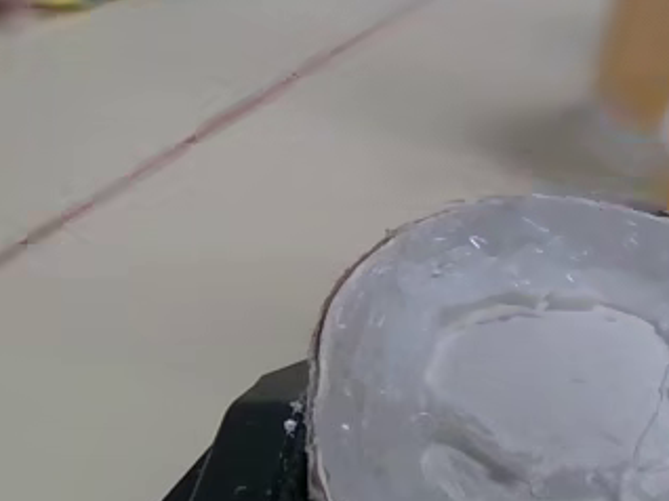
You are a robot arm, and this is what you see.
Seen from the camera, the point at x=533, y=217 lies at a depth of 8.7 centimeters.
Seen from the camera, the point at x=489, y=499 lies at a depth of 6.3 centimeters.
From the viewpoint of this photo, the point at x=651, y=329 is 7.4 centimeters away.
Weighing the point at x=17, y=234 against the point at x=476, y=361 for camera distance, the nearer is the point at x=476, y=361.
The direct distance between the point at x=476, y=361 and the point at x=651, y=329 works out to 1.7 centimeters.
